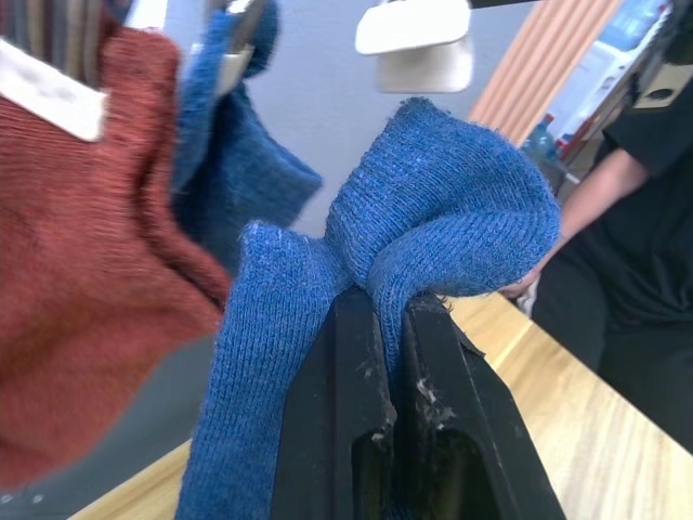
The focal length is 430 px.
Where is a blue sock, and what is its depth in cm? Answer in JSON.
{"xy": [444, 210], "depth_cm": 9.3}
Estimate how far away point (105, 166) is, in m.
0.093
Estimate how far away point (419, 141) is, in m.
0.096
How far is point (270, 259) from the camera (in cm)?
9.2
